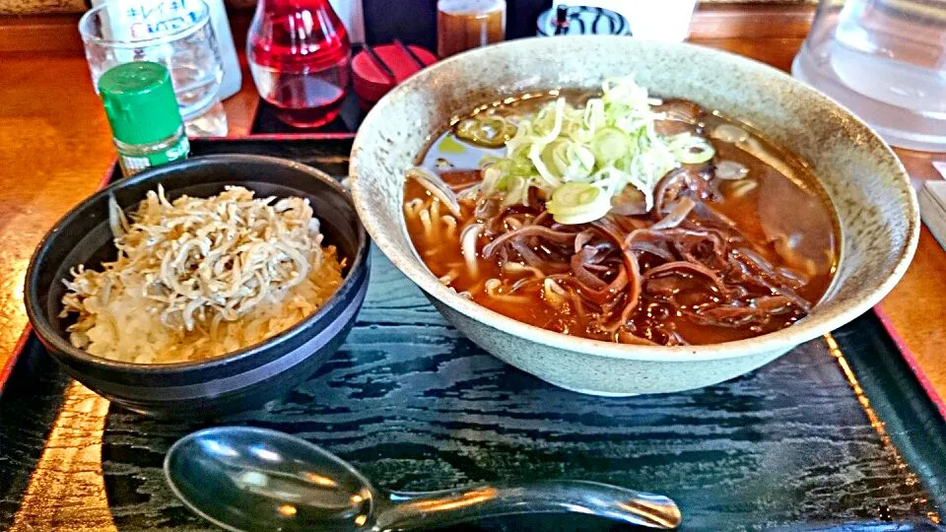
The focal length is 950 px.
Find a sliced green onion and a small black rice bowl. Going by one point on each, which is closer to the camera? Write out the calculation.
Sliced green onion: at (578, 203), depth ≈ 37.8 cm
Small black rice bowl: at (232, 367), depth ≈ 32.4 cm
Depths: 32.4 < 37.8
Closer: small black rice bowl
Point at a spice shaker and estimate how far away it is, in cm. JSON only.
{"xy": [143, 115], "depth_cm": 40.3}
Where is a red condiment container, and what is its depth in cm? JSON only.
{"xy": [386, 69], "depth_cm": 51.1}
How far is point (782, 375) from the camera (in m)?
0.377
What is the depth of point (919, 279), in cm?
42.9
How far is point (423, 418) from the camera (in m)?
0.360
